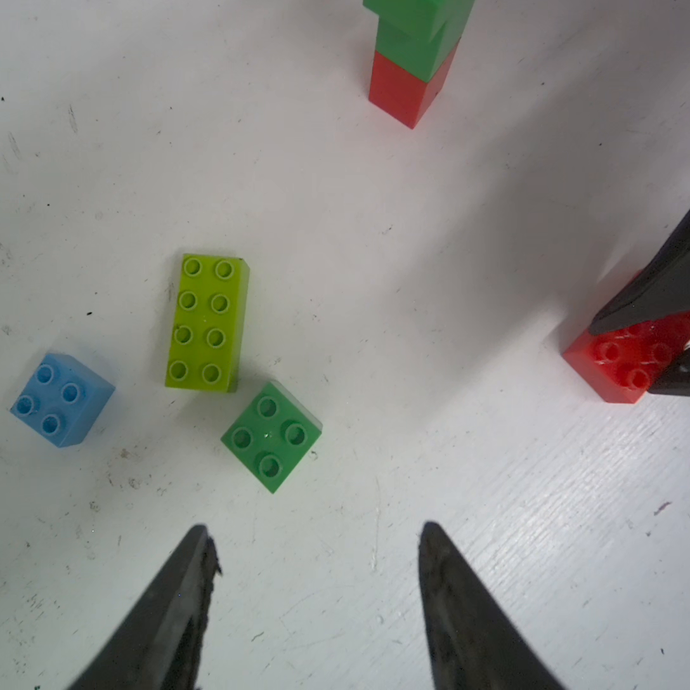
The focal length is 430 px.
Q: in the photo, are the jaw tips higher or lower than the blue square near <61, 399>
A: The jaw tips are lower in the photo.
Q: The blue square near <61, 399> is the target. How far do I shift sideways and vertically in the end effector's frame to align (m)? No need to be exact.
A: The alignment correction needed for the blue square near <61, 399> in the gripper's frame is 0.12 m to the left and 0.04 m down.
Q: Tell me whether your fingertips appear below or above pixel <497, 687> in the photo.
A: In the photo, the fingertips are above pixel <497, 687>.
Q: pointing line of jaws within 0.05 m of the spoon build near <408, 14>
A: no
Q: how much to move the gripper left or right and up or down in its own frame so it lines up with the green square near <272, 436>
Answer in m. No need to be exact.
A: Go 0.02 m to the left and 0.04 m down.
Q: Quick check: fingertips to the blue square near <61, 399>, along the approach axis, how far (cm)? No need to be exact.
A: The blue square near <61, 399>: 10 cm.
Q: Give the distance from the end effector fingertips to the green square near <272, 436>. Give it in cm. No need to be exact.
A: 9 cm in a straight line.
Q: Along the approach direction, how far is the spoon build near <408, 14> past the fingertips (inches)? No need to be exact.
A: That'd be 5 in.
